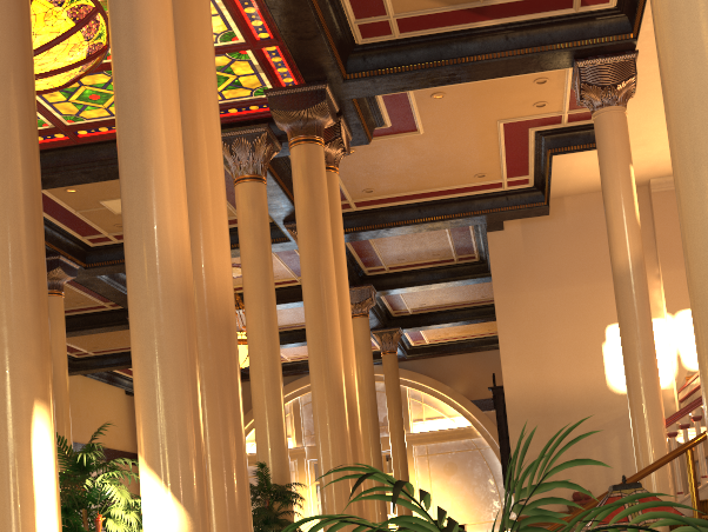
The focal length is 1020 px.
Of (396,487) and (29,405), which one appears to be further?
(29,405)

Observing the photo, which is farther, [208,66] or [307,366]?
[307,366]

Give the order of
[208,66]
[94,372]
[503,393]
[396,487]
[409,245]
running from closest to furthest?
[396,487], [208,66], [503,393], [409,245], [94,372]

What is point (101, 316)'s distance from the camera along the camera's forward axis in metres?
20.3

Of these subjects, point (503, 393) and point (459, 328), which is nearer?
point (503, 393)

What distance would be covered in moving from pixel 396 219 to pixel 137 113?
1009 cm

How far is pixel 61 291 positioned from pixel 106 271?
1071 millimetres

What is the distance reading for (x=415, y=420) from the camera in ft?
88.7

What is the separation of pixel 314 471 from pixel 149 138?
2220 cm

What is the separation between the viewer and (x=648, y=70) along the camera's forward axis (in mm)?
12217

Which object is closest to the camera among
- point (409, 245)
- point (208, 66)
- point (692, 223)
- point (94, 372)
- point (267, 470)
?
point (692, 223)

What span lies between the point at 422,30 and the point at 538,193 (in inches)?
213

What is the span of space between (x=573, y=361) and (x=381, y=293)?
16.5 ft

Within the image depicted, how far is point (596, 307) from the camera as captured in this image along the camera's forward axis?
1591cm

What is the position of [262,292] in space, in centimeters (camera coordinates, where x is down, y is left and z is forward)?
(31, 99, 1148)

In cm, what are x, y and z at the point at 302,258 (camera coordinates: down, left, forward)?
(-6, 51, 1065)

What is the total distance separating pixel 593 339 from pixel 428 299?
257 inches

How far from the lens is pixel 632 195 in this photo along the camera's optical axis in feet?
34.6

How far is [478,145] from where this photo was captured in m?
13.7

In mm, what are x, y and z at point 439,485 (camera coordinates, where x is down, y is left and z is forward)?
(5773, -2303, 26500)

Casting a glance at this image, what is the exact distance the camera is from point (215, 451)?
20.4ft

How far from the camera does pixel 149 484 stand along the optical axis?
539 cm

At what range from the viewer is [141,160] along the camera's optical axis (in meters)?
5.82
